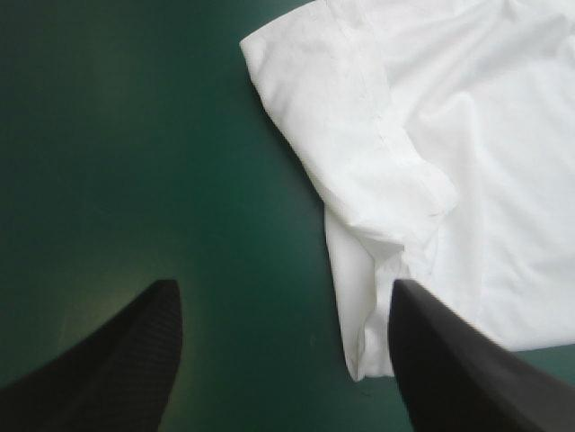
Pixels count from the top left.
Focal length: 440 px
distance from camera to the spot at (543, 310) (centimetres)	31
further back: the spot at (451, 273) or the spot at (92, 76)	spot at (92, 76)
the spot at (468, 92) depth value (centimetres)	34
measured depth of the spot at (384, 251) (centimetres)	31
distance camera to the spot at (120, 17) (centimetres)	38
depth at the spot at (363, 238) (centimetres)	31
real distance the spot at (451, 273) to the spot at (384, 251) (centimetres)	5
